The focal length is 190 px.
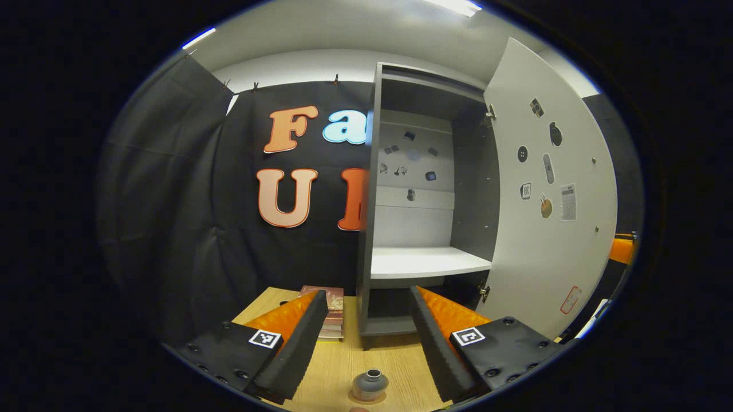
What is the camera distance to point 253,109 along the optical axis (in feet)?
2.595

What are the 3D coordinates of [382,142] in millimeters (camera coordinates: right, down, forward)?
(67, -292, 668)

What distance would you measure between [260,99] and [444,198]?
1.218 m

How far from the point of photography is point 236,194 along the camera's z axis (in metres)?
0.788

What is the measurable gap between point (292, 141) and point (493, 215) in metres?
0.922

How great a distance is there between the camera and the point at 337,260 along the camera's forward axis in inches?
32.10

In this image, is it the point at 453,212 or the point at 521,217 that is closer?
the point at 521,217

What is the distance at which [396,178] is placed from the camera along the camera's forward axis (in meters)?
0.672

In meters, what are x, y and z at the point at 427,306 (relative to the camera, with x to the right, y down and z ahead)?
(0.044, 0.081, 0.107)

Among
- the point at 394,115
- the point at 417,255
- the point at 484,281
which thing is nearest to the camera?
the point at 484,281

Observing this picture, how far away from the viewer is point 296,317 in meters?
0.094

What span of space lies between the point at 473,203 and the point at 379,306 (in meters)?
0.501

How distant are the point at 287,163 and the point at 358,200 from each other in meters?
0.406

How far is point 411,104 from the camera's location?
574 millimetres

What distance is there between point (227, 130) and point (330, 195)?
0.830 m

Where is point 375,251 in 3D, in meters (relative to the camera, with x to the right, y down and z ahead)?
(0.033, 0.163, 0.578)

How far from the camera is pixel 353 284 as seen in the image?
0.816m

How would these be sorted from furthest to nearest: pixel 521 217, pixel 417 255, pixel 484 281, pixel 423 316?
1. pixel 417 255
2. pixel 484 281
3. pixel 521 217
4. pixel 423 316

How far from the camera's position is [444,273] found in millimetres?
376

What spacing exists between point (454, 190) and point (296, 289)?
930 mm

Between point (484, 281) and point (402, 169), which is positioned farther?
point (402, 169)

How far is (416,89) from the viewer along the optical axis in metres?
0.443
